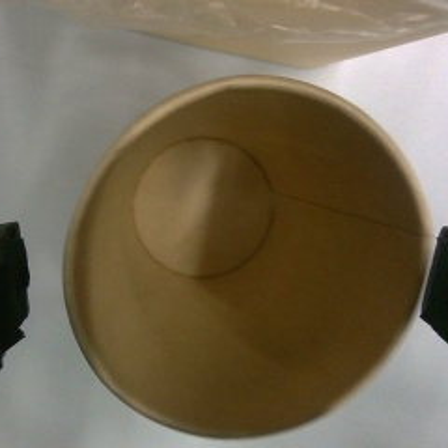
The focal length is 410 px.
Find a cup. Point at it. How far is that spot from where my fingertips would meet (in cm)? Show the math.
Where the fingertips would meet: at (223, 247), depth ≈ 11.2 cm
Cup: at (249, 252), depth ≈ 15.6 cm
Forward = object depth - fingertip depth = 15.6 - 11.2 = 4.4 cm
Right of the fingertips ≈ 1.4 cm
Down from the fingertips ≈ 0.5 cm
Straight-line distance = sqrt(forward^2 + right^2 + down^2) = sqrt(4.4^2 + 1.4^2 + 0.5^2) = 4.6 cm
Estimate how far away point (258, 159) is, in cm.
14.6
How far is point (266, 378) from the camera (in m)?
0.099
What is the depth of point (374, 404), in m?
0.179
